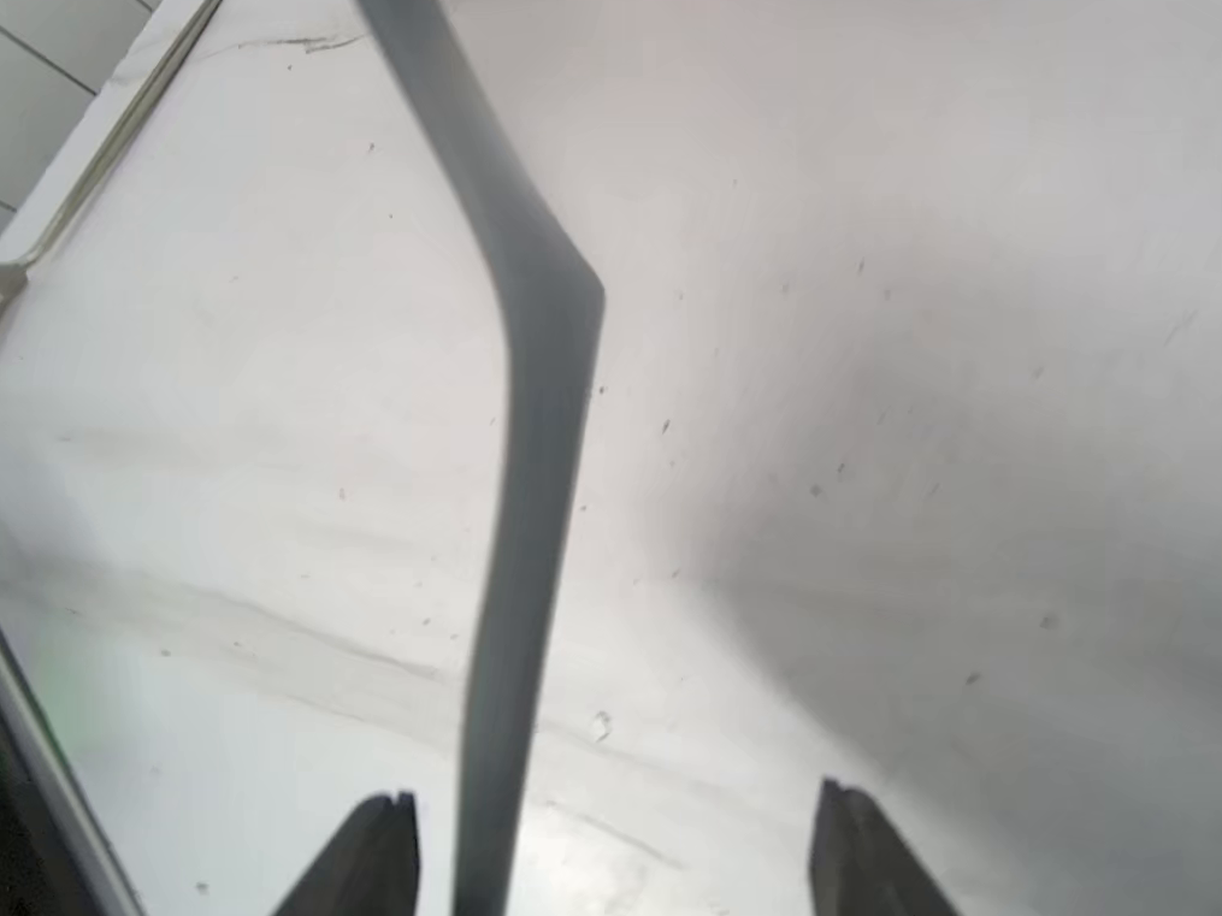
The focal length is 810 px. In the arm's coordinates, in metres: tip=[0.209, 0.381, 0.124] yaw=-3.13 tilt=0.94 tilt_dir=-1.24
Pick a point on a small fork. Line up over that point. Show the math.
Small fork: at (86, 181)
Going straight down, the gripper lands at: (803, 797)
Offset right in the image ~ -0.335 m
Offset up in the image ~ 0.252 m
Image right, in the arm's axes = (cos(yaw), sin(yaw)) = (cos(-3.13), sin(-3.13)) = (-1.000, -0.012)
Image up, in the arm's axes = (-sin(yaw), cos(yaw)) = (0.012, -1.000)
Move = offset right * image right + offset up * image up = -0.335 * (-1.000, -0.012) + 0.252 * (0.012, -1.000) = (0.338, -0.248) m
Goal = tip + move = (0.209, 0.381) + (0.338, -0.248) = (0.547, 0.133) m
Length of the move = sqrt(0.338**2 + (-0.248)**2) = 0.419 m
Lined up to begin with (within 0.02 m)? 0.419 >= 0.02, so no
